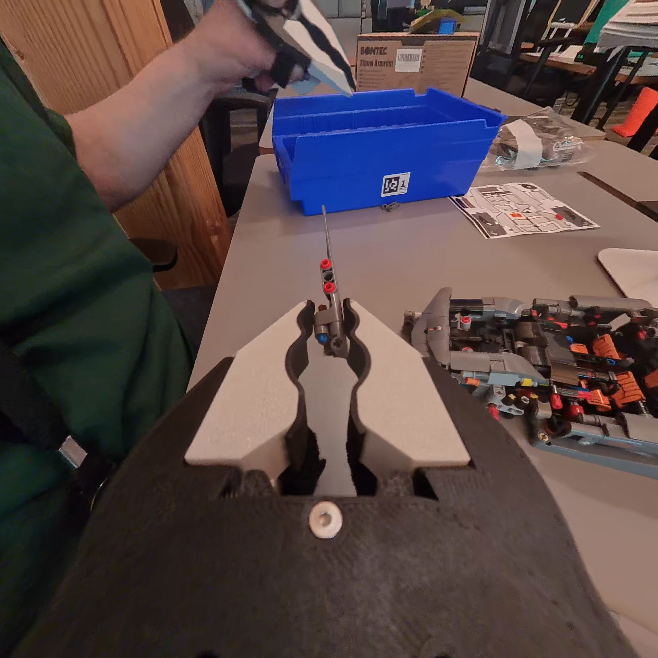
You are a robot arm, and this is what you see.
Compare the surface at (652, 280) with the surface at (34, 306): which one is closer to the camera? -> The surface at (34, 306).
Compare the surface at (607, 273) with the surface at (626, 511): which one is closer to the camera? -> The surface at (626, 511).
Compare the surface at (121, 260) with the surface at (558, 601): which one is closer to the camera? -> The surface at (558, 601).
